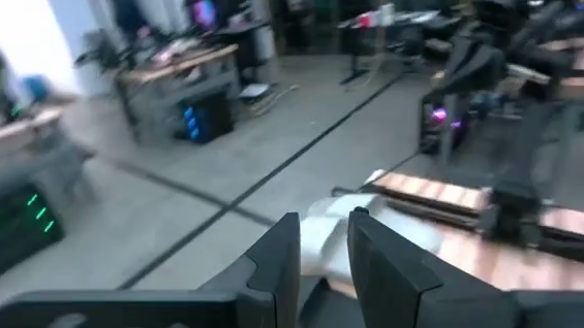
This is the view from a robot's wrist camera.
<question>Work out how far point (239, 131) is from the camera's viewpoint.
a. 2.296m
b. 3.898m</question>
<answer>b.</answer>
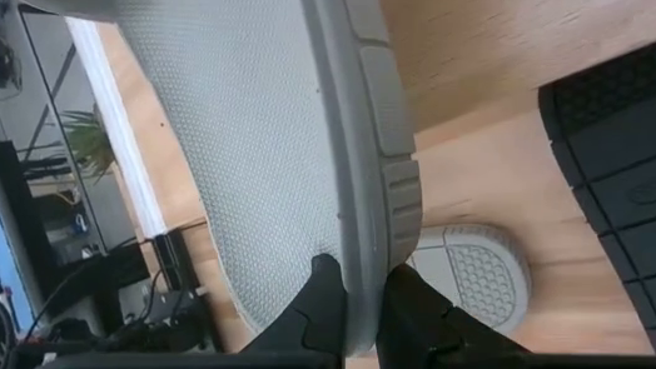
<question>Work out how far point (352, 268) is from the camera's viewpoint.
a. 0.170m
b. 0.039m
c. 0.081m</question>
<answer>c.</answer>
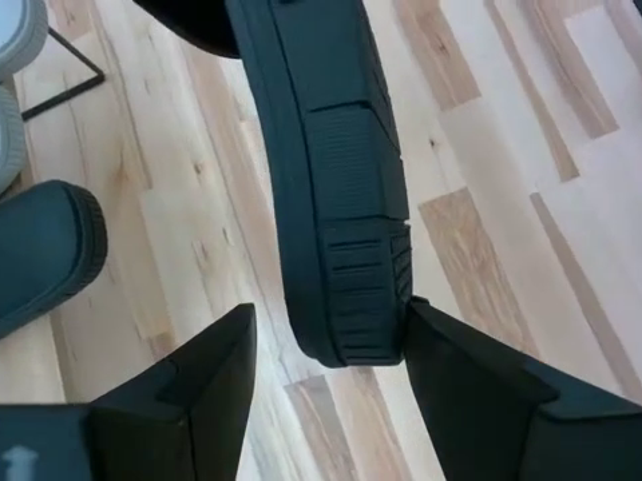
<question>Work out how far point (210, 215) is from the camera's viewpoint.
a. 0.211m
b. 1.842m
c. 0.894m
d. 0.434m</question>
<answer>d.</answer>
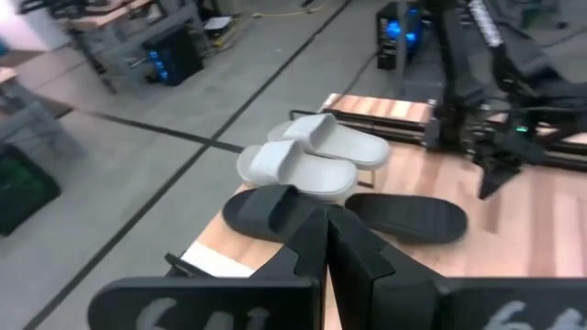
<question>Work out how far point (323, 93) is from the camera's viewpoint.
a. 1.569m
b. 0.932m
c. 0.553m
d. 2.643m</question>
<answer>d.</answer>
